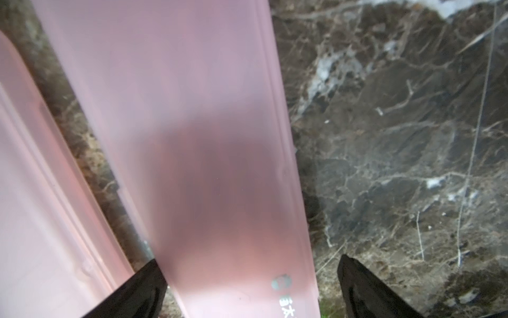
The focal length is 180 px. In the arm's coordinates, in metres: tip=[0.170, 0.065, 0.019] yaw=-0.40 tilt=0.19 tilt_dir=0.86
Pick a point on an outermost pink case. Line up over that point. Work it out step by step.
Outermost pink case: at (172, 69)
Where the gripper would land: (251, 252)
Offset right in the image ≈ -0.036 m
Offset up in the image ≈ 0.089 m
Image right, in the arm's axes = (cos(yaw), sin(yaw)) = (cos(-0.40), sin(-0.40)) = (0.921, -0.389)
Image up, in the arm's axes = (-sin(yaw), cos(yaw)) = (0.389, 0.921)
Move = offset right * image right + offset up * image up = -0.036 * (0.921, -0.389) + 0.089 * (0.389, 0.921) = (0.001, 0.096) m
Goal = tip + move = (0.170, 0.065) + (0.001, 0.096) = (0.171, 0.161) m
Length of the move = sqrt(0.001^2 + 0.096^2) = 0.096 m
Lined up to begin with (within 0.02 m)? 0.096 >= 0.02, so no
